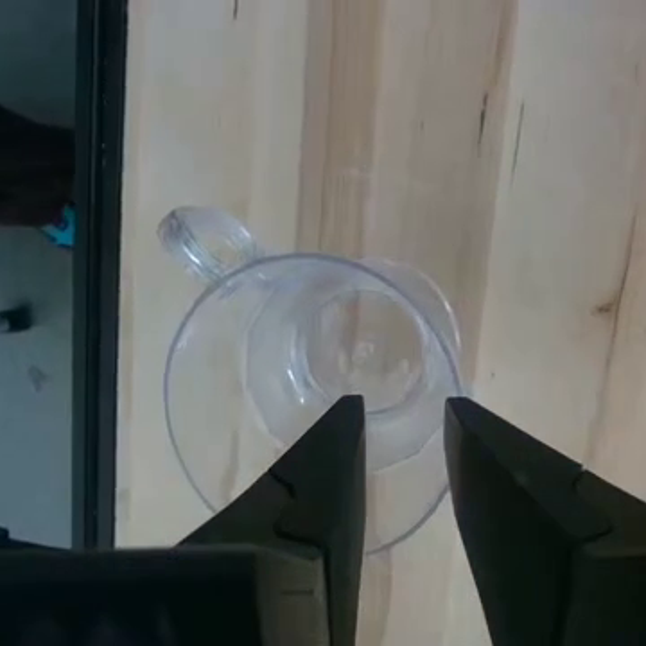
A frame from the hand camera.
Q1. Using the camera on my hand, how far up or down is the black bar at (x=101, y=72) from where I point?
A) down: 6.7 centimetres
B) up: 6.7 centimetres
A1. B

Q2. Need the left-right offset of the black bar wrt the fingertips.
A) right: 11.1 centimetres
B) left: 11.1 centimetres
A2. B

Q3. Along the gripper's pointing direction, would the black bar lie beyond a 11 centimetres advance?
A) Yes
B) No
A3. A

